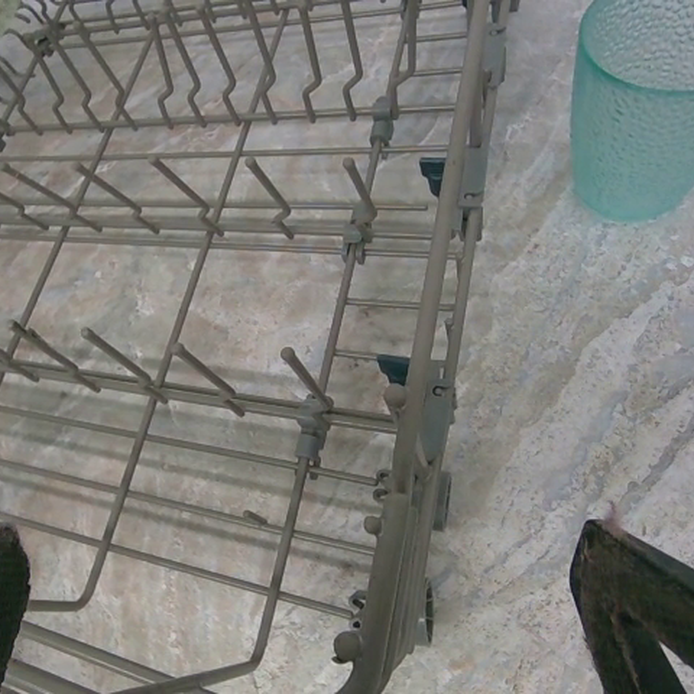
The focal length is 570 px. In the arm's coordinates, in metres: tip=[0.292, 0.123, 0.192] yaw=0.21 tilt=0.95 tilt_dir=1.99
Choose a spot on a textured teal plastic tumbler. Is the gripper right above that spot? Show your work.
Textured teal plastic tumbler: pixel (674, 65)
Spot straight below the gripper: (411, 602)
Gap right in the image ≈ 0.153 m
Gap up in the image ≈ 0.231 m
Image right, in the arm's axes = (cos(yaw), sin(yaw)) = (cos(0.21), sin(0.21)) = (0.978, 0.208)
Image up, in the arm's axes = (-sin(yaw), cos(yaw)) = (-0.208, 0.978)
Move = gap right × image right + gap up × image up = 0.153 × (0.978, 0.208) + 0.231 × (-0.208, 0.978) = (0.102, 0.258) m
New position = tip + move = (0.292, 0.123) + (0.102, 0.258) = (0.394, 0.381) m
Length of the move = √(0.102² + 0.258²) = 0.277 m
Lined up (within 0.02 m)? 0.277 ≥ 0.02, so no
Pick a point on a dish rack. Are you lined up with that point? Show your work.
Dish rack: pixel (214, 166)
Spot straight below the gripper: (411, 602)
Gap right in the image ≈ -0.112 m
Gap up in the image ≈ 0.285 m
Image right, in the arm's axes = (cos(yaw), sin(yaw)) = (cos(0.21), sin(0.21)) = (0.978, 0.208)
Image up, in the arm's axes = (-sin(yaw), cos(yaw)) = (-0.208, 0.978)
Move = gap right × image right + gap up × image up = -0.112 × (0.978, 0.208) + 0.285 × (-0.208, 0.978) = (-0.169, 0.255) m
New position = tip + move = (0.292, 0.123) + (-0.169, 0.255) = (0.123, 0.378) m
Length of the move = √((-0.169)² + 0.255²) = 0.306 m
Lined up (within 0.02 m)? 0.306 ≥ 0.02, so no
